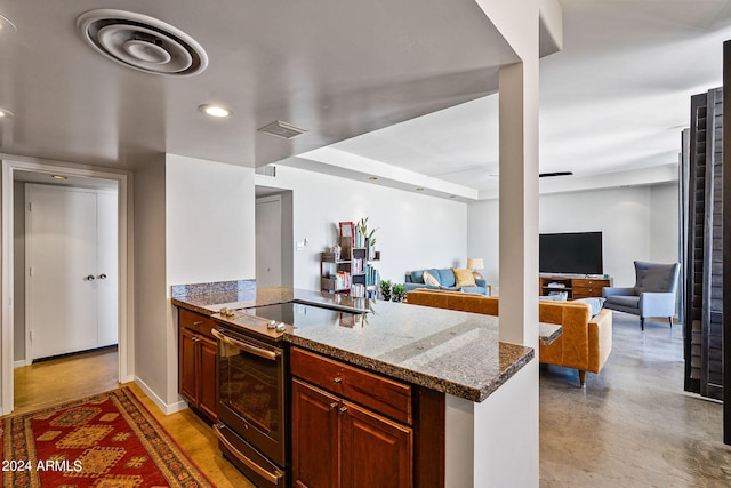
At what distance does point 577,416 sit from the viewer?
8.89 feet

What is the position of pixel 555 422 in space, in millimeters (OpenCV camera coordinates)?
(1446, 1355, 2633)

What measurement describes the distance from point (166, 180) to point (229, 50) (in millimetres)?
1827

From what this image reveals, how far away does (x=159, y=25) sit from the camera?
121 cm

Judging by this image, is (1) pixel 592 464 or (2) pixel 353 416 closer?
(2) pixel 353 416

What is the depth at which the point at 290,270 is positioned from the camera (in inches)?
195

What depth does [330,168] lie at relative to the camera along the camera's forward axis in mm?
4973

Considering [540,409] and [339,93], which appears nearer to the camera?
[339,93]

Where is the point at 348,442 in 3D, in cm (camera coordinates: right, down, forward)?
(-7, 82, 142)

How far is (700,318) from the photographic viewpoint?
2.92 m

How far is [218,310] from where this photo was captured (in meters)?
2.37

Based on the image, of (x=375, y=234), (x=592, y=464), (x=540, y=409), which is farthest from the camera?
(x=375, y=234)

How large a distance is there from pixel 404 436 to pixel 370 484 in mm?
308

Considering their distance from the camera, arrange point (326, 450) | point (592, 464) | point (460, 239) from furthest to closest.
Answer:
point (460, 239) → point (592, 464) → point (326, 450)

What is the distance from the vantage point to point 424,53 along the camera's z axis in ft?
4.61

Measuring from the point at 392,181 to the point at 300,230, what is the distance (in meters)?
1.89

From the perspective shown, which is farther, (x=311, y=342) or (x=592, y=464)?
(x=592, y=464)

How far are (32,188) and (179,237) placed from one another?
238 cm

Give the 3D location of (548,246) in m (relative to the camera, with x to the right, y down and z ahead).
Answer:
(3.92, 0.05, 7.41)

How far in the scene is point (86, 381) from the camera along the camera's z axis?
11.2 feet

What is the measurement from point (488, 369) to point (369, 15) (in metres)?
1.26

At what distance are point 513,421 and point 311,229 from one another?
164 inches

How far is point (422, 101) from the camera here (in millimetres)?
1897
